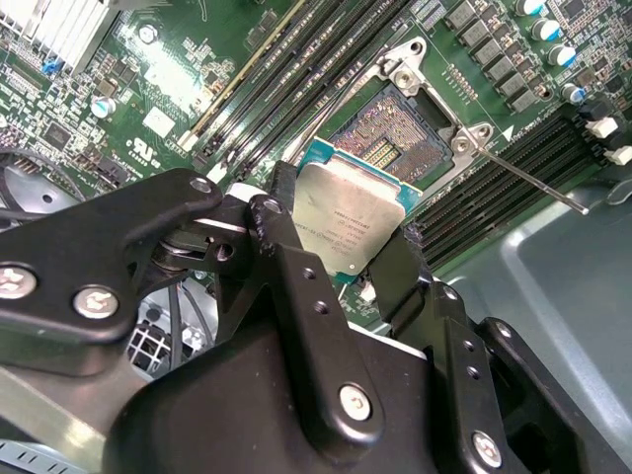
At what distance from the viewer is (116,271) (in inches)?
2.67

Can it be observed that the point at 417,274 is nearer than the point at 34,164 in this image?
Yes

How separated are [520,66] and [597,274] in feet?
0.34

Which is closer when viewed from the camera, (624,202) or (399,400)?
(399,400)

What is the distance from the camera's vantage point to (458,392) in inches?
3.06

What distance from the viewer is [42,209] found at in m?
0.25

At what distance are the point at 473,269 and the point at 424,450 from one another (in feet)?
0.61

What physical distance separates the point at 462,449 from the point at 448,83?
16.8cm

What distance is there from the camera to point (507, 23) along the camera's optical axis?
173 millimetres

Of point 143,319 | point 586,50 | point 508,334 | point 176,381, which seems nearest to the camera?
point 176,381

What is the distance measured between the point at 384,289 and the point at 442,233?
0.11m

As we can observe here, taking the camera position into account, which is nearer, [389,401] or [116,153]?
[389,401]

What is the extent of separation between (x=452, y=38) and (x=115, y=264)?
174mm

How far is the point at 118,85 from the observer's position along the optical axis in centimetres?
19.3

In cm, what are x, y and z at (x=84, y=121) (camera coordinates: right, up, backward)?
(-12.1, 5.9, -20.3)

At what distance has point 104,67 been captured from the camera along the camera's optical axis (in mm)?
187

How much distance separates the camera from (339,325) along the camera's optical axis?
7.7cm

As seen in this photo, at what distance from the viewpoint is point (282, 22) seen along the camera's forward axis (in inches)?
6.89

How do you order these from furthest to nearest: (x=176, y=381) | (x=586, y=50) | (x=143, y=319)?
(x=143, y=319) > (x=586, y=50) > (x=176, y=381)

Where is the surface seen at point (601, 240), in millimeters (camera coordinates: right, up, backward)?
(143, -3, -192)

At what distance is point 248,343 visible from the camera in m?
0.07

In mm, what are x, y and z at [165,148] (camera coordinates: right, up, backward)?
(-81, 47, -210)

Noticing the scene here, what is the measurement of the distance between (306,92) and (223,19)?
0.05 metres
